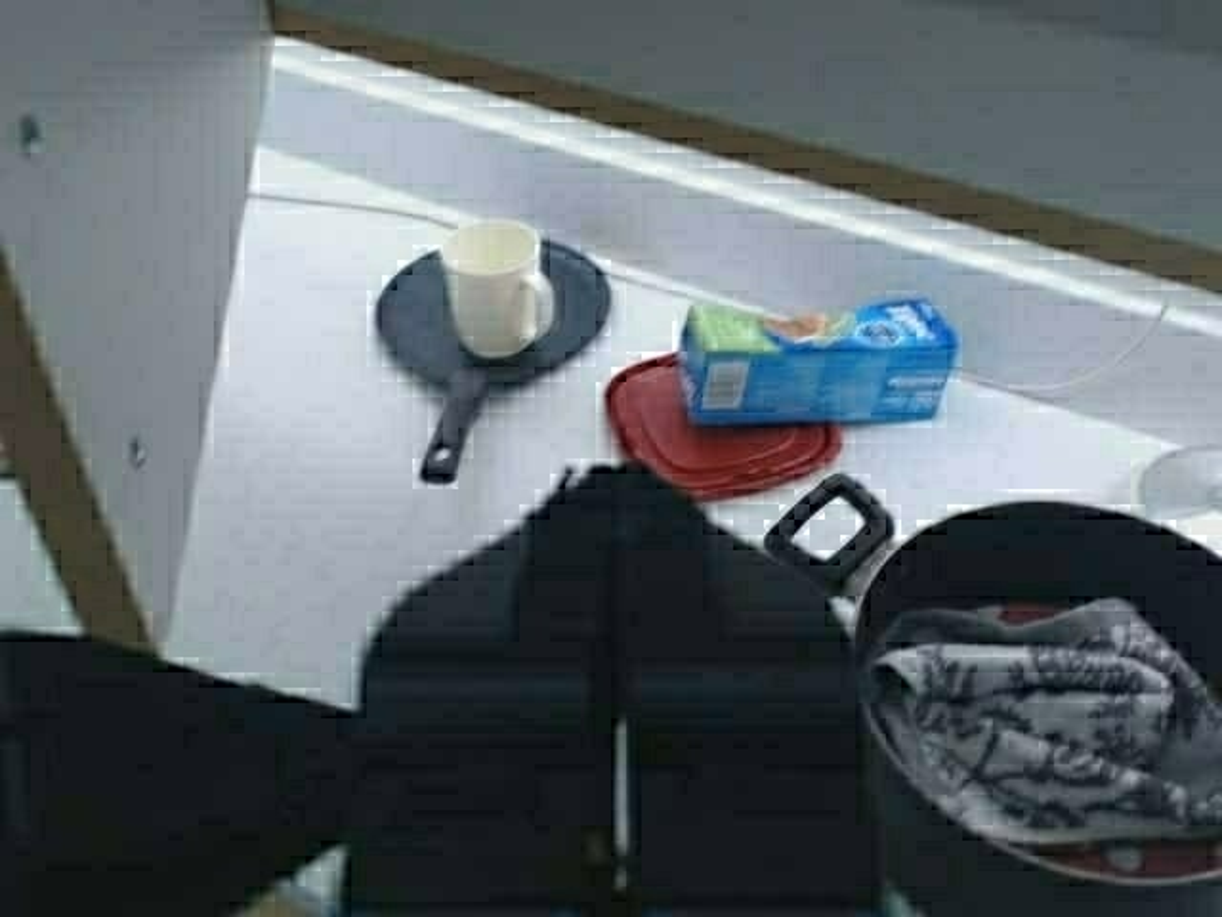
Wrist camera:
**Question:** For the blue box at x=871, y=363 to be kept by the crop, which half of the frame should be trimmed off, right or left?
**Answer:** left

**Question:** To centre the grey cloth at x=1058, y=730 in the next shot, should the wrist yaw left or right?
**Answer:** right

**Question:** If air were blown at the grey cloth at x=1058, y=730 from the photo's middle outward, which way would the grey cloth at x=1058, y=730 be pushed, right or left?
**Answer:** right

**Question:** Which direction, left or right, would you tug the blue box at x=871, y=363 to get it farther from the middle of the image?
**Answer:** right

